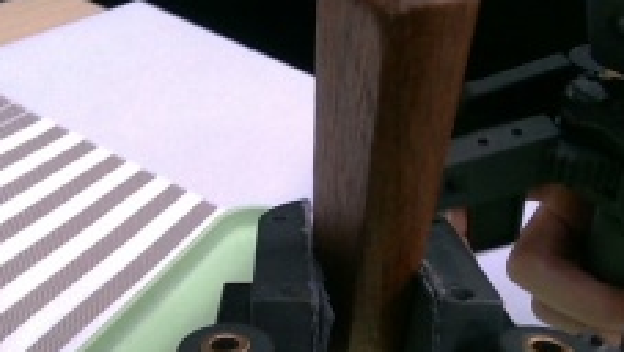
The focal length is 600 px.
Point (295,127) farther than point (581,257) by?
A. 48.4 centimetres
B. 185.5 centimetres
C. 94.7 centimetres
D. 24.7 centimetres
D.
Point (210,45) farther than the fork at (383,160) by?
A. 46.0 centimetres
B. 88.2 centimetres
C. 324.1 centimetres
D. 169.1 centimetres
A.
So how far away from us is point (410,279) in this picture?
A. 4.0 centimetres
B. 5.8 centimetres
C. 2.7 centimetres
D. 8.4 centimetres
D.
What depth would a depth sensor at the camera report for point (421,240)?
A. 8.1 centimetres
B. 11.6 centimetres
A.
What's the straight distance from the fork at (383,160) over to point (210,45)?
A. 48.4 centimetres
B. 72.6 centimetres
A.
